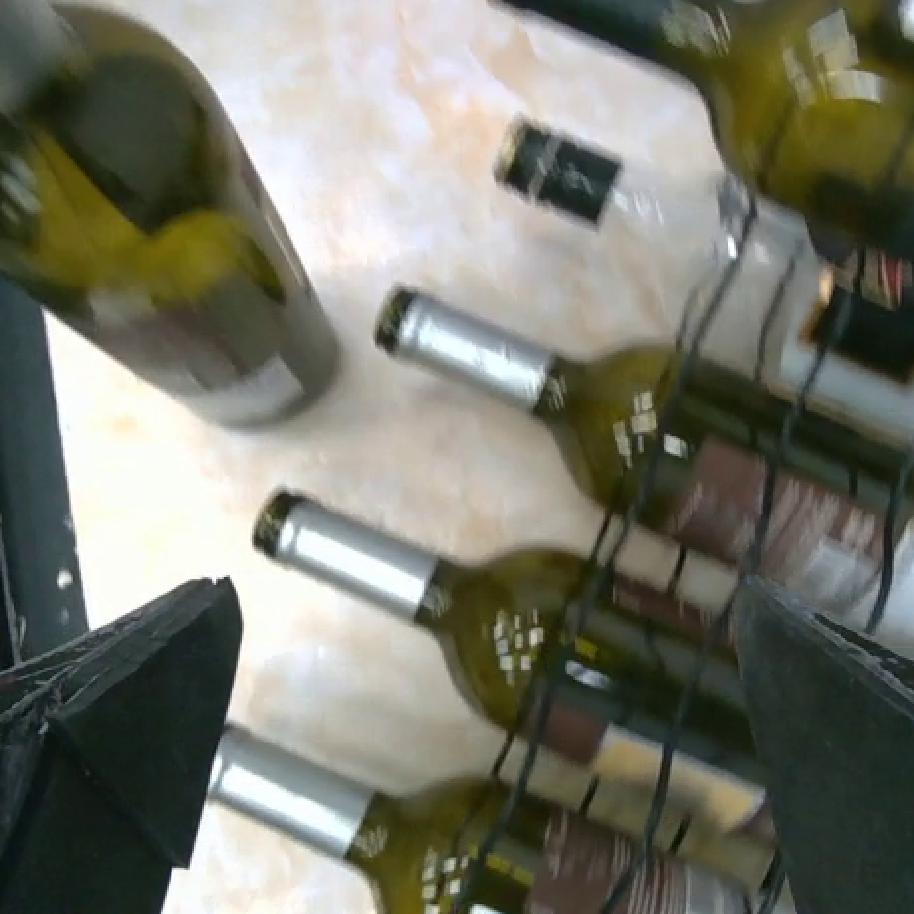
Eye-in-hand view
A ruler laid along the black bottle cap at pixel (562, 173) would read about five centimetres.
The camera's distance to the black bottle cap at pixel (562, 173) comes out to thirty-five centimetres.
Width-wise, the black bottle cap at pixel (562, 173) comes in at three centimetres.
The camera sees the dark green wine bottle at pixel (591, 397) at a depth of thirty-three centimetres.
